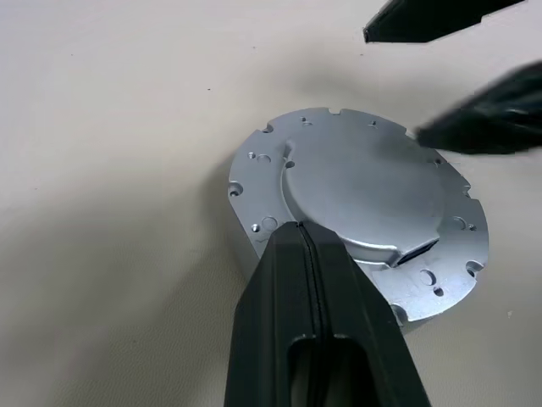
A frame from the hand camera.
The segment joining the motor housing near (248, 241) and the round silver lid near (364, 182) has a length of 46mm.
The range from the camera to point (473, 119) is 103mm.
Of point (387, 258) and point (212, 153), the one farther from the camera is point (212, 153).
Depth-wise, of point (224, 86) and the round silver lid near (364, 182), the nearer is the round silver lid near (364, 182).
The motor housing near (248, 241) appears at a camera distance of 106mm.
